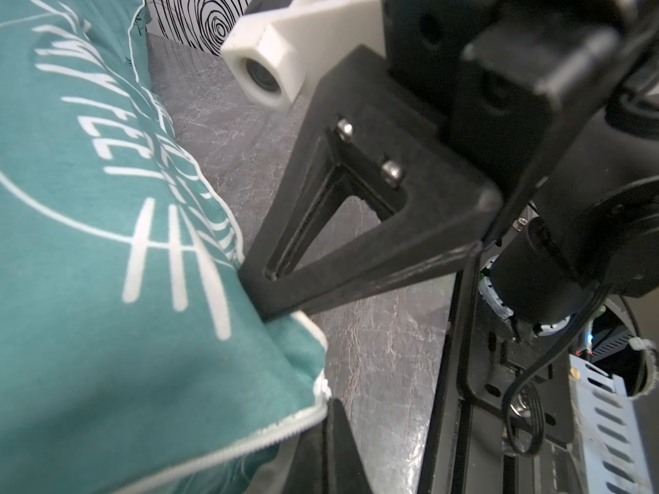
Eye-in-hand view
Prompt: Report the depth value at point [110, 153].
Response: 97mm

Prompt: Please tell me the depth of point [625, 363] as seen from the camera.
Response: 213mm

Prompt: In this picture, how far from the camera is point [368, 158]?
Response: 85mm

